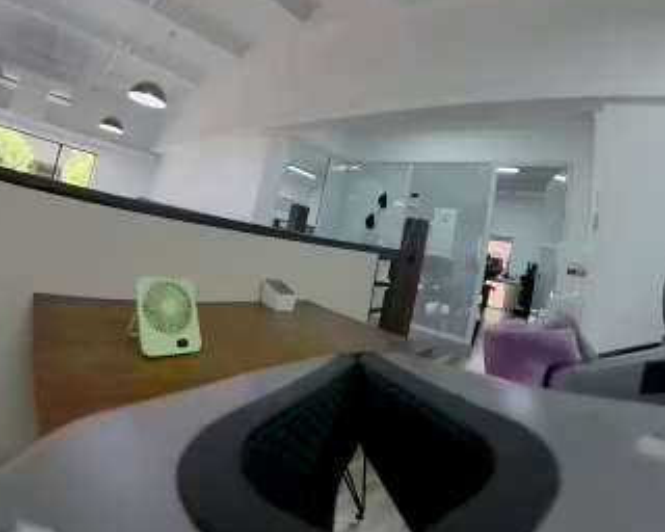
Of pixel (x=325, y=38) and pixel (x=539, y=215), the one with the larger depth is pixel (x=539, y=215).
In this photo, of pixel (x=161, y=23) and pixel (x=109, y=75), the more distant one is pixel (x=109, y=75).
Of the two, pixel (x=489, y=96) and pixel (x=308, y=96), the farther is pixel (x=308, y=96).
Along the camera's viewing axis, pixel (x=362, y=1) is two hundred eighty-eight centimetres out.
